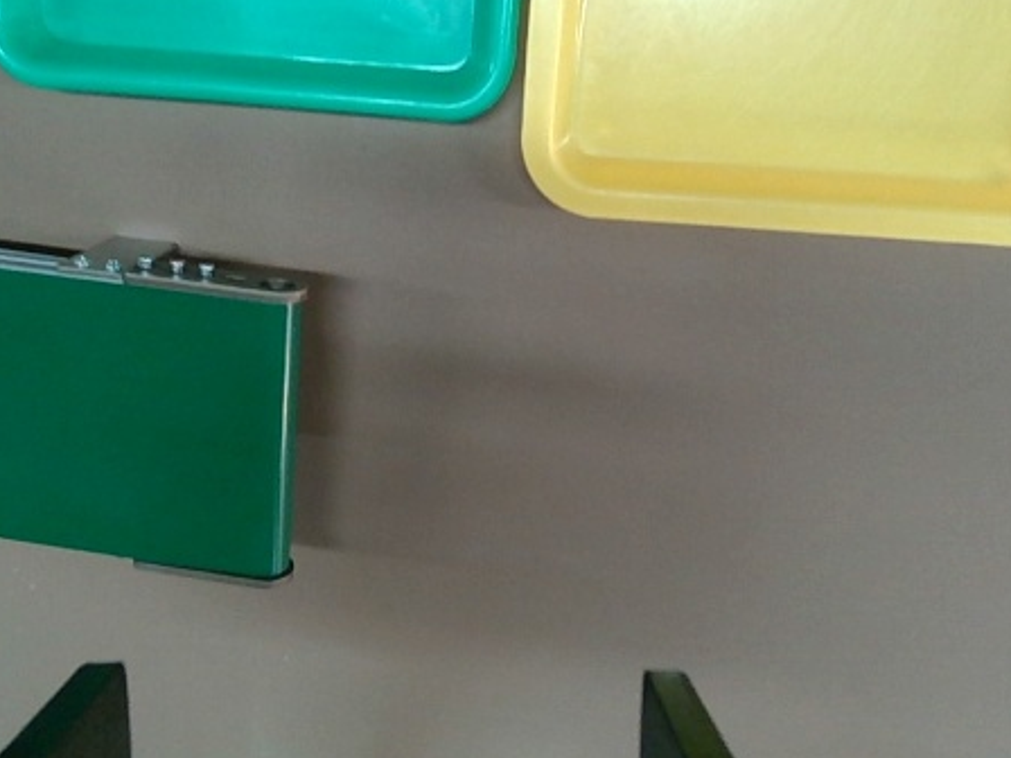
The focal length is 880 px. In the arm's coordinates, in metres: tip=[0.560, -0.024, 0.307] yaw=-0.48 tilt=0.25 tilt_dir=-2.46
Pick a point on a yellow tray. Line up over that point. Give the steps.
Yellow tray: at (892, 32)
Where the gripper would land: (483, 286)
Error right in the image ≈ 0.185 m
Error up in the image ≈ 0.123 m
Image right, in the arm's axes = (cos(yaw), sin(yaw)) = (cos(-0.48), sin(-0.48)) = (0.887, -0.462)
Image up, in the arm's axes = (-sin(yaw), cos(yaw)) = (0.462, 0.887)
Move = error right × image right + error up × image up = 0.185 × (0.887, -0.462) + 0.123 × (0.462, 0.887) = (0.221, 0.024) m
Goal = tip + move = (0.560, -0.024) + (0.221, 0.024) = (0.781, 0.000) m
Length of the move = √(0.221² + 0.024²) = 0.222 m
Already lined up (within 0.02 m)? 0.222 ≥ 0.02, so no
